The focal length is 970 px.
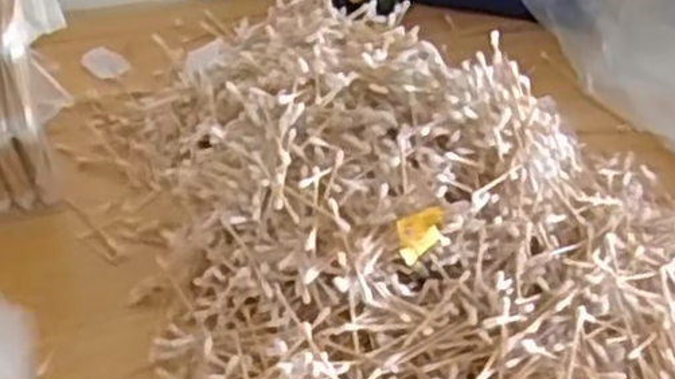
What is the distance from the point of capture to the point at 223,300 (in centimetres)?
65.4

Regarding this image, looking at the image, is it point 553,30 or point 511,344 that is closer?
point 511,344

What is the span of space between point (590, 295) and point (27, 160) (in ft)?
1.331

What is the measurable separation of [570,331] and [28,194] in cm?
40.3

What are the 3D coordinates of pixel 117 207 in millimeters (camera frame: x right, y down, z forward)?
(-164, 13, 743)

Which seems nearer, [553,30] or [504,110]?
[504,110]

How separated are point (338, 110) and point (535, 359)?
0.215 meters

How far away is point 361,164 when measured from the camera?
2.159 ft

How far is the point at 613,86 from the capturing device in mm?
889

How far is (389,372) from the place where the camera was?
0.612 metres

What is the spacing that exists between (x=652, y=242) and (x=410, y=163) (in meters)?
0.196

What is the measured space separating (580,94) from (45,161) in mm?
478

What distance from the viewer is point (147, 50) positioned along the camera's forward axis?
0.896 meters

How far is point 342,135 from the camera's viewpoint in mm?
676

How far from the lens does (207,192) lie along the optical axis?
681mm

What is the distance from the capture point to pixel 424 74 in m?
0.722

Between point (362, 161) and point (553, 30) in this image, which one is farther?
point (553, 30)

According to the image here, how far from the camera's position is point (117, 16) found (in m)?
0.917

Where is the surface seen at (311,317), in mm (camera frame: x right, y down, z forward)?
(-16, 83, 635)

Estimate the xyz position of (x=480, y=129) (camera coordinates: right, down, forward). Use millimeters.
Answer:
(100, -42, 666)

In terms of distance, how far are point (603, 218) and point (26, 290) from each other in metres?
0.436
